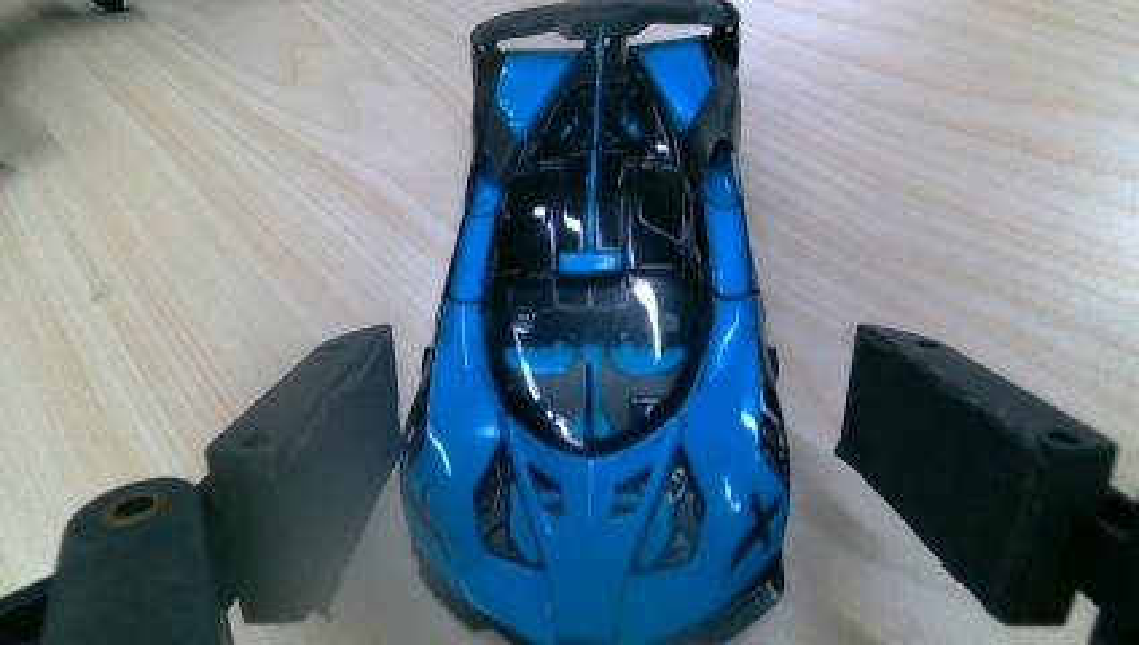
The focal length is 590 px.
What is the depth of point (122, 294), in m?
0.166
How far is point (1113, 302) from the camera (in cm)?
12.9
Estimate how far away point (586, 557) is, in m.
0.095
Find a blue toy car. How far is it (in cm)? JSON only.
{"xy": [595, 471], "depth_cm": 9.9}
